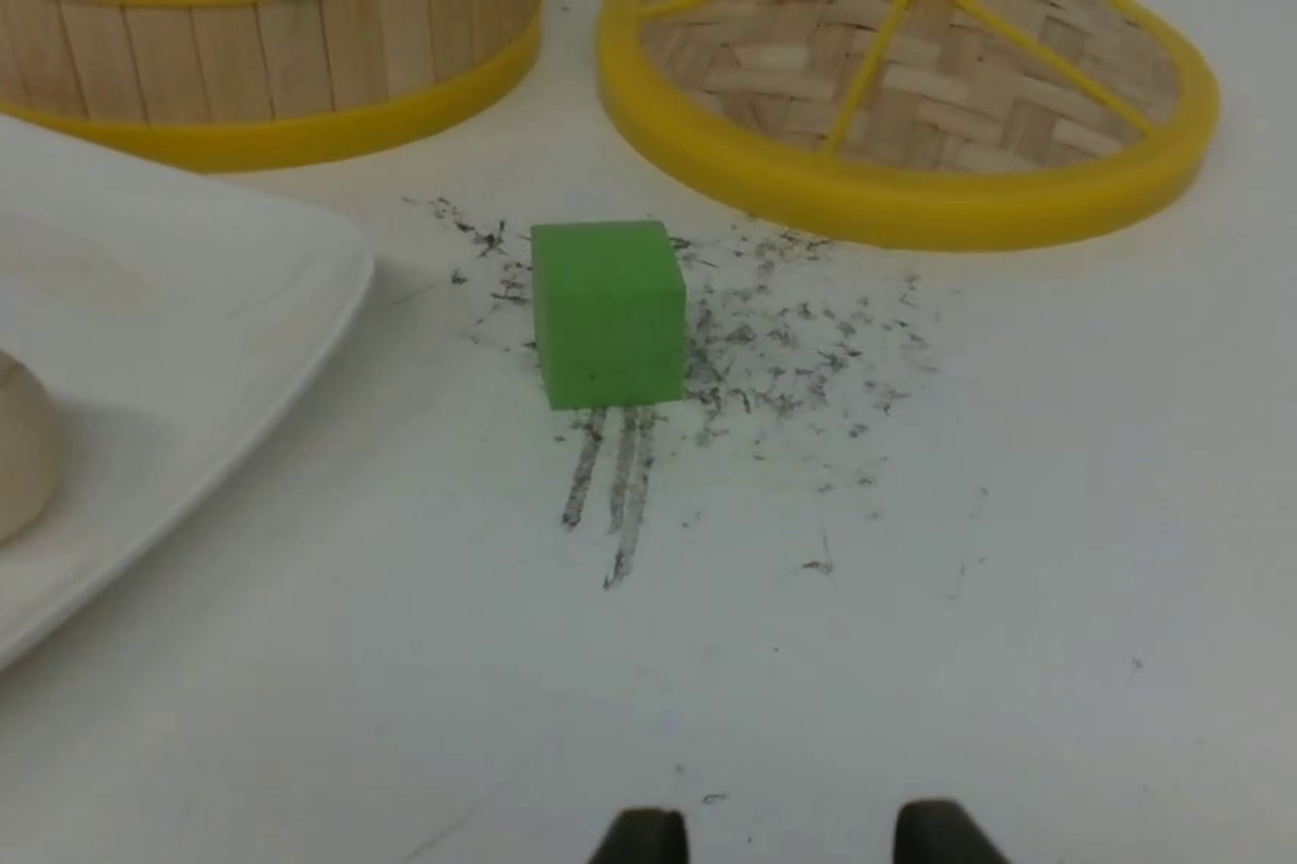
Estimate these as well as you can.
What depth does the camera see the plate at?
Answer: Its depth is about 36.0 cm.
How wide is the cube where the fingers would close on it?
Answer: Approximately 3.7 cm.
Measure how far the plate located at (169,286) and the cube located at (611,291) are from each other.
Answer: I get 12.5 cm.
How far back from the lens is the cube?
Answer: The camera is 32.8 cm from the cube.
